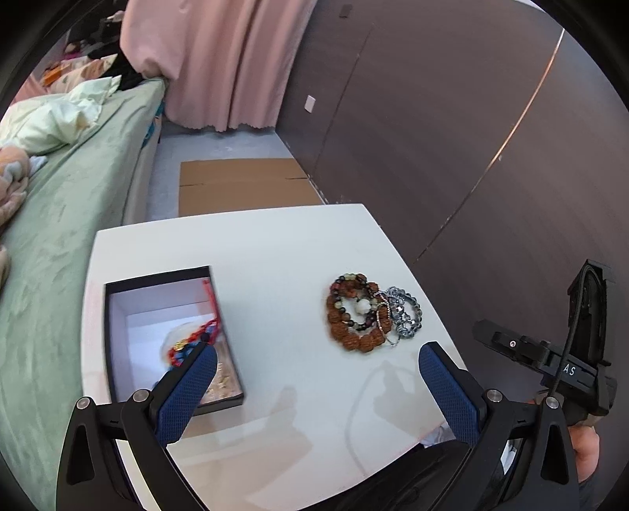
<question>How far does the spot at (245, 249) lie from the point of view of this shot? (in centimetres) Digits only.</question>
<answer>29.3</answer>
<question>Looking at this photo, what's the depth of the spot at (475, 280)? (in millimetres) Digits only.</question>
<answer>560</answer>
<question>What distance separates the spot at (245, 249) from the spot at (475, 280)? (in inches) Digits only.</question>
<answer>23.3</answer>
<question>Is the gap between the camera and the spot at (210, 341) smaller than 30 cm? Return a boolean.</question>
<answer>True</answer>
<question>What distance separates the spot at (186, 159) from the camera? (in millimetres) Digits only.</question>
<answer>1097</answer>
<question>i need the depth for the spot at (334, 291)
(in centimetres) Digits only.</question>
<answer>27.1</answer>
